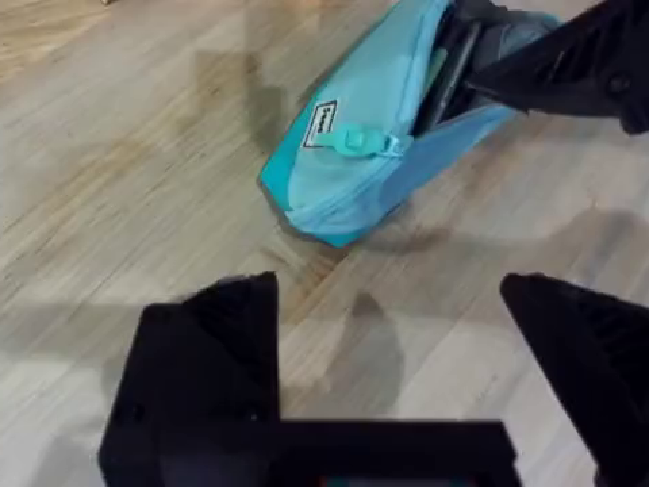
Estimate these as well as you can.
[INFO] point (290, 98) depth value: 0.355 m.
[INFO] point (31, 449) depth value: 0.252 m.
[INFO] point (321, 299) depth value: 0.331 m.
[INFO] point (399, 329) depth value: 0.347 m.
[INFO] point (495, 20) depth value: 0.381 m.
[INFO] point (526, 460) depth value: 0.361 m.
